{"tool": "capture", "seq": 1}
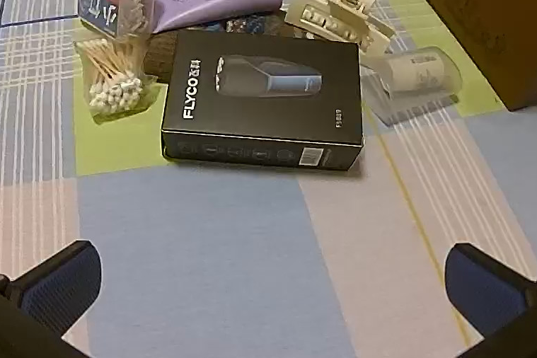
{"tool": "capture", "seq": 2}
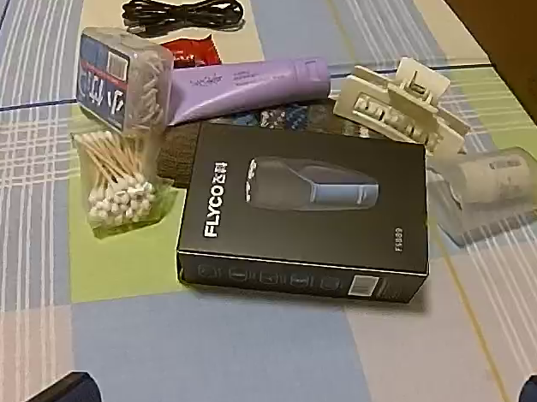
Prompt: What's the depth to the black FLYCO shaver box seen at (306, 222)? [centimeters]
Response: About 32 centimetres.

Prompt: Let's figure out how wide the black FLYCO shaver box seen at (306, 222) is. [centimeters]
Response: It measures about 9 centimetres.

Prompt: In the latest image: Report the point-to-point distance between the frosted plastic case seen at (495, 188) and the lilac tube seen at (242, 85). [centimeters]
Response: Looks like 17 centimetres.

